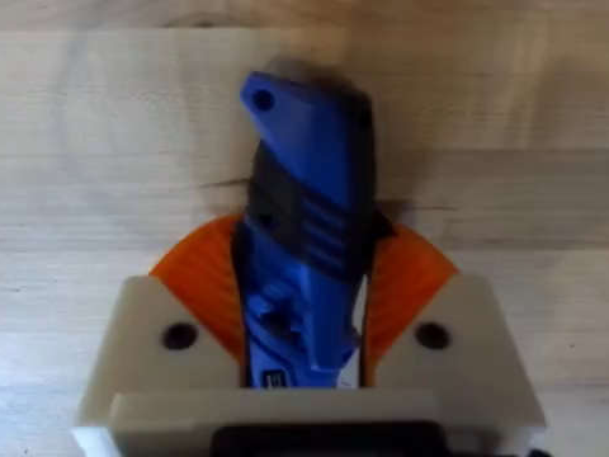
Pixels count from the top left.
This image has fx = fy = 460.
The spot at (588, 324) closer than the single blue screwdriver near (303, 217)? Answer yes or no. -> No.
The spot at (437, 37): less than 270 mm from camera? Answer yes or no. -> Yes.
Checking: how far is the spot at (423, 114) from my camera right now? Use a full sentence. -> The spot at (423, 114) lies at roughly 186 mm from the camera.
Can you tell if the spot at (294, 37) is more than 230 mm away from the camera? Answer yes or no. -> No.
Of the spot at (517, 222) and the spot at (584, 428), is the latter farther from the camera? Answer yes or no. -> Yes.
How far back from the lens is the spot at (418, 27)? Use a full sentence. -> The camera depth at the spot at (418, 27) is 172 mm.
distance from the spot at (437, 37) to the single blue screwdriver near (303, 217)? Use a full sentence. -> The distance of the spot at (437, 37) from the single blue screwdriver near (303, 217) is about 84 mm.
